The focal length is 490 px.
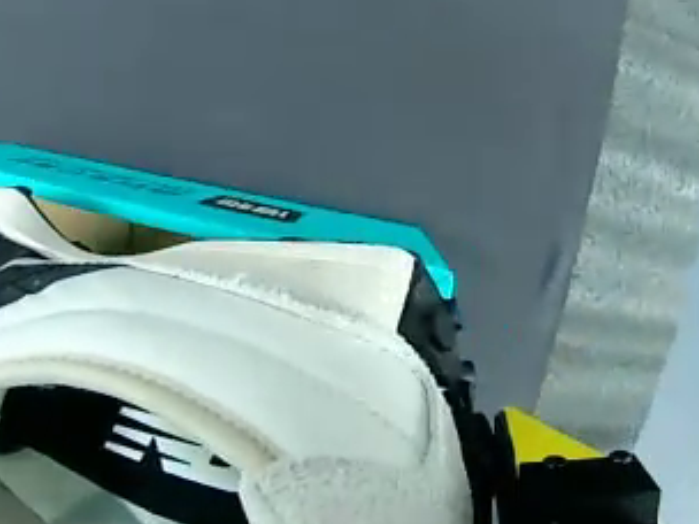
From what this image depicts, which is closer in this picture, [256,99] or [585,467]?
[585,467]

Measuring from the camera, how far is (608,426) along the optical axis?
1.244 ft

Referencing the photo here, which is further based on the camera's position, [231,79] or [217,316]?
[231,79]

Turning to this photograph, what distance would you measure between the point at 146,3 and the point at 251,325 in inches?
13.69

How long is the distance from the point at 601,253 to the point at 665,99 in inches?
5.65

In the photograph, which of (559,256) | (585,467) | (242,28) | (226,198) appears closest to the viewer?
(585,467)

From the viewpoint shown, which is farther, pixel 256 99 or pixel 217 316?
pixel 256 99

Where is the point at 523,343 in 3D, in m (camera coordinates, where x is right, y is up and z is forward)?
(0.134, -0.066, 0.361)

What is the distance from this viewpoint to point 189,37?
324mm

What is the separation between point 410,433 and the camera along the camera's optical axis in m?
0.076

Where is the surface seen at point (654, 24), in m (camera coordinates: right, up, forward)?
(0.243, 0.198, 0.307)

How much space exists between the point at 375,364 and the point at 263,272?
0.111 ft

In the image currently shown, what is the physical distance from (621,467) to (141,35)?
0.391 m

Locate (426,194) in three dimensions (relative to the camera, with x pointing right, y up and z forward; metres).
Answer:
(0.054, 0.048, 0.339)

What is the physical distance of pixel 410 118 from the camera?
330 millimetres

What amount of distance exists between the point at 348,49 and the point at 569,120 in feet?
0.567

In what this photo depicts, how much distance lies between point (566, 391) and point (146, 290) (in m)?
0.375

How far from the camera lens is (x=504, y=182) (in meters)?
0.336

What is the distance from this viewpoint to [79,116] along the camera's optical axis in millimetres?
338

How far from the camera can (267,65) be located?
326 mm

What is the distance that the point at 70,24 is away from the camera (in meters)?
0.323

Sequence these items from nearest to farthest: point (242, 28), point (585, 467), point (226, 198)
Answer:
point (585, 467), point (226, 198), point (242, 28)

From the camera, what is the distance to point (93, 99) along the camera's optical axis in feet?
1.099
